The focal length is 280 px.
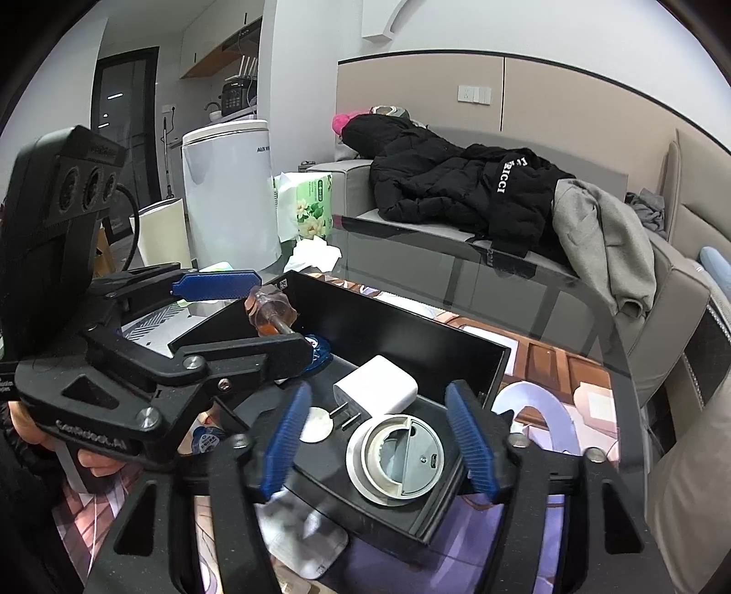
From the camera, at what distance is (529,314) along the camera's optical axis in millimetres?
316

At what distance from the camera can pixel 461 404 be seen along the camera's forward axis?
97 millimetres

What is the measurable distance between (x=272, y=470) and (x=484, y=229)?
80.2 centimetres

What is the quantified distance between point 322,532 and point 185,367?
0.12 metres

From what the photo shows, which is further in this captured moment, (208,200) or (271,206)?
(271,206)

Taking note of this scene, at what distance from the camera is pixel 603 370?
23.0cm

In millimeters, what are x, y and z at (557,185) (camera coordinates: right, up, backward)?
(499, 366, -600)

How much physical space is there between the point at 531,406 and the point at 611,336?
21.8 cm

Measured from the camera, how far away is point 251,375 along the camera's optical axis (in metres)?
0.09

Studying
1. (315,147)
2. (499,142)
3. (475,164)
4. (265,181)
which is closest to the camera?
(265,181)

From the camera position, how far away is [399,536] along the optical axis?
7.5 centimetres

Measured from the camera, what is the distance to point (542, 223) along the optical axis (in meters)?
0.62

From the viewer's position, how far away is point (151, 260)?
287 millimetres

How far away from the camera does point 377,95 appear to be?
49.33 inches

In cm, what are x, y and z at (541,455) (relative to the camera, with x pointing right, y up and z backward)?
(4.7, -4.0, -6.4)

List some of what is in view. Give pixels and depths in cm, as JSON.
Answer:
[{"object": "blurred orange-handled screwdriver", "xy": [270, 310], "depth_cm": 13.8}, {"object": "white charger plug", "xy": [377, 389], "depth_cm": 18.3}, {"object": "white appliance", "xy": [229, 191], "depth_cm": 30.5}, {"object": "tissue pack", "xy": [313, 205], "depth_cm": 43.7}, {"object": "silver disc", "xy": [315, 425], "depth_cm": 18.2}, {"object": "black open box", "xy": [411, 337], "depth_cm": 18.5}]

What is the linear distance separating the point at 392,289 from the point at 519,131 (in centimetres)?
126.6
